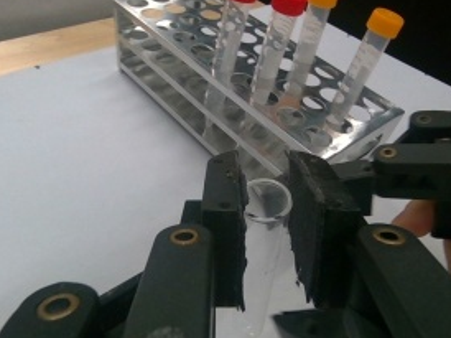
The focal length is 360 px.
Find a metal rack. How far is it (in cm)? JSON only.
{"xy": [167, 20], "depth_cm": 30.4}
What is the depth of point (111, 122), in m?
0.314
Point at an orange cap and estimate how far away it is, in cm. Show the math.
Location: (385, 22)
Opposite edges: (371, 15), (399, 29)
Size in the image = √((399 - 371)² + (29 - 15)²) = 31 px
Actual size ≈ 2.0 cm
Depth = focal length · actual size / size in the image = 360 · 2.0 / 31 = 23.2 cm
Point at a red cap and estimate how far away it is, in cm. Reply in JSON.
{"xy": [288, 2], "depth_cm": 21.4}
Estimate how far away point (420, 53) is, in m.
0.981
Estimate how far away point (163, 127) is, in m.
0.319
